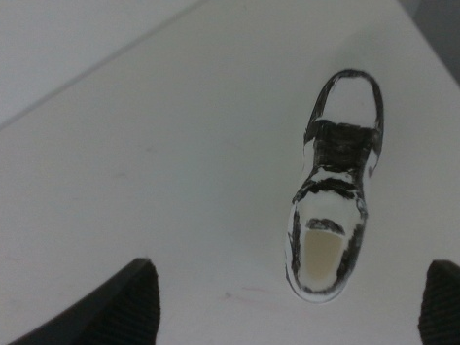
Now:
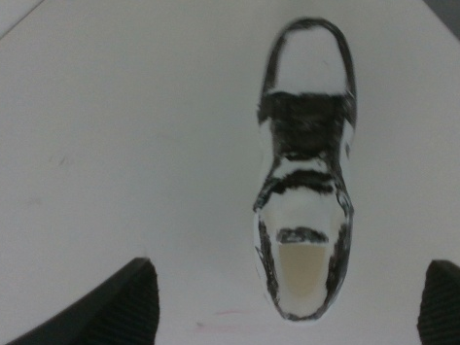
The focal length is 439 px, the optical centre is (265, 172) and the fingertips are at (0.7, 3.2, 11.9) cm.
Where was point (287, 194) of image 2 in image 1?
[319, 194]
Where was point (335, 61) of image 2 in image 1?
[369, 104]
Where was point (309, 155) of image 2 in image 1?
[340, 169]
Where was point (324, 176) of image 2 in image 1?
[349, 185]
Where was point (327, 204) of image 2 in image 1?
[348, 207]
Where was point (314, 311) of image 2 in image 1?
[325, 288]
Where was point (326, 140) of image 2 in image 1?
[354, 160]
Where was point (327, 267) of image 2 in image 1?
[340, 258]
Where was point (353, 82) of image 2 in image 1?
[382, 120]
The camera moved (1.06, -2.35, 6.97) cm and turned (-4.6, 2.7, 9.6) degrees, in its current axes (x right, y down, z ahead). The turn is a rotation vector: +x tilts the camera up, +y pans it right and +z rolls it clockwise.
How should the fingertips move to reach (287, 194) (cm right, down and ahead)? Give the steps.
In image 1: (319, 194)
Lens distortion: small
Without the rotation = (319, 194) rotated by (4.6, -2.7, -9.6) degrees = (298, 151)
Parallax in y = 151 - 194 = -43 px
Pixels from centre = 151 - 172 = -21 px
Depth = (focal length × move down - pixels from centre × move ahead) / parallax = (439 × (-2.35) - (-21) × 6.97) / (-43) = (-1031.65 - (-146.37)) / (-43) = -885.28 / (-43) = 20.6 cm
Right of the camera = (x - centre x) × depth / focal length = (287 - 265) × 20.6 / 439 = 1.0 cm
Down from the camera = (y - centre y) × depth / focal length = (194 - 172) × 20.6 / 439 = 1.0 cm
From the fingertips = (right, down, depth) - fingertips = (1.0, 1.0, 20.6) - (0.7, 3.2, 11.9) = (0.3, -2.2, 8.7) cm
Would closing now pinch that exact spot? no
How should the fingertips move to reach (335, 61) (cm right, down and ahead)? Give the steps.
In image 1: (369, 104)
Lens distortion: small
Without the rotation = (369, 104) rotated by (4.6, -2.7, -9.6) degrees = (333, 53)
Parallax in y = 53 - 61 = -8 px, too small to triangulate
Estimated depth ≈ 24.8 cm
Right of the camera = (x - centre x) × depth / focal length = (335 - 265) × 24.8 / 439 = 4.0 cm
Down from the camera = (y - centre y) × depth / focal length = (61 - 172) × 24.8 / 439 = -6.3 cm
From the fingertips = (right, down, depth) - fingertips = (4.0, -6.3, 24.8) - (0.7, 3.2, 11.9) = (3.3, -9.5, 12.9) cm
Would closing now pinch that exact spot? no
